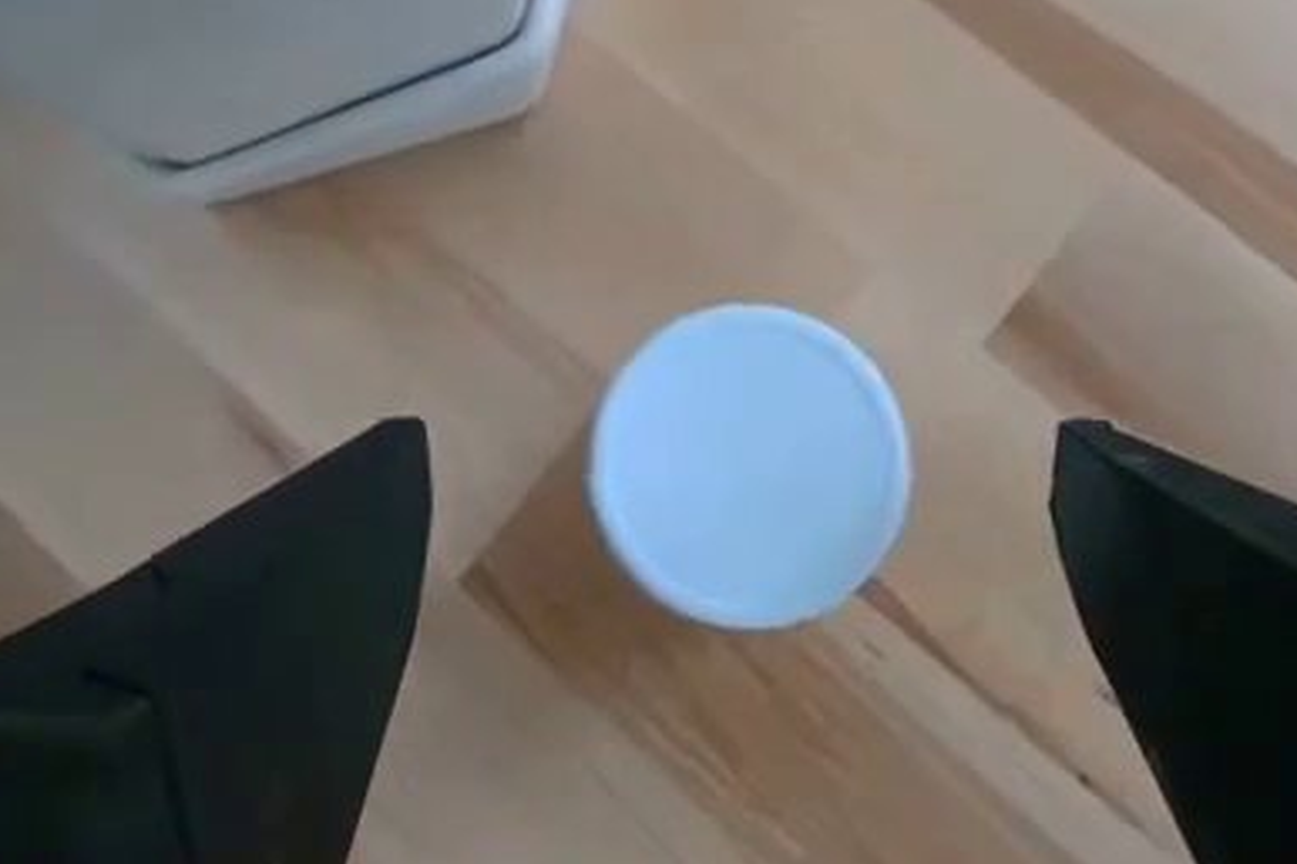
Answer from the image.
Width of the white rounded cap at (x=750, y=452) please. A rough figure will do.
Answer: About 3 cm across.
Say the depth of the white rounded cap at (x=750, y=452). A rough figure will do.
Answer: The white rounded cap at (x=750, y=452) sits about 12 cm away.
